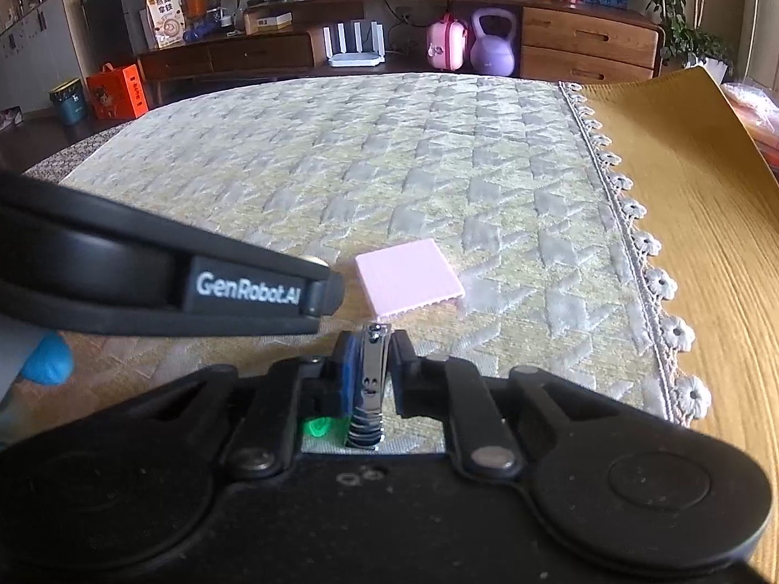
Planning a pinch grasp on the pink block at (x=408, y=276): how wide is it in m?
0.042 m
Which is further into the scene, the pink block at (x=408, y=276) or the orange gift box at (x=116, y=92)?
the orange gift box
